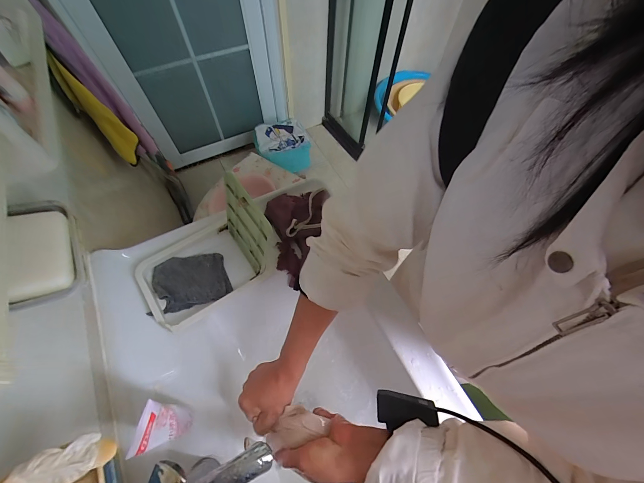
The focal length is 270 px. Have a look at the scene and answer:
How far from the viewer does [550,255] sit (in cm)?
15.1

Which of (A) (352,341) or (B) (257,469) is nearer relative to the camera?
(B) (257,469)

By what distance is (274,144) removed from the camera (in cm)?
133.3

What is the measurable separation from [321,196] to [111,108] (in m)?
0.655

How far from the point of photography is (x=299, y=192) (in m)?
0.600

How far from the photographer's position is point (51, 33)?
591 mm

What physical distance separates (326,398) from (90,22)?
4.529 feet

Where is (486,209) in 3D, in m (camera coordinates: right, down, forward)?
(0.104, -0.021, 0.173)

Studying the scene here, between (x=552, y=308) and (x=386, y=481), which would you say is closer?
(x=552, y=308)

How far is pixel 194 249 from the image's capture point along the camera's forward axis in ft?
1.785

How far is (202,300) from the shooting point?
0.506 metres

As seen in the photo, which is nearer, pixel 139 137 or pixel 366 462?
pixel 366 462

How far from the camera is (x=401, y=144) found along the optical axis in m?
0.249

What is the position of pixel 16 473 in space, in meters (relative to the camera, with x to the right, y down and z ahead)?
(-0.226, 0.172, 0.203)

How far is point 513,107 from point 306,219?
43.7cm

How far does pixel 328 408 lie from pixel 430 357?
22.2 centimetres

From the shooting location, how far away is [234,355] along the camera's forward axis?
1.728 feet

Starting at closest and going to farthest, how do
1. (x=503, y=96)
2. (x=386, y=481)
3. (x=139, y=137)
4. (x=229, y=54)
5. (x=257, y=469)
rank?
(x=503, y=96), (x=386, y=481), (x=257, y=469), (x=139, y=137), (x=229, y=54)

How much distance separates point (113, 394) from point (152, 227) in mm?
1093

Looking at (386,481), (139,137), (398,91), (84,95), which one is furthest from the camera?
(398,91)

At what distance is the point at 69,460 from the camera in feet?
0.703

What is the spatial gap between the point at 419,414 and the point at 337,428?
104 mm

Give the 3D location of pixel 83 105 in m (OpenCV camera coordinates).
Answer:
(-0.597, -0.340, 0.687)
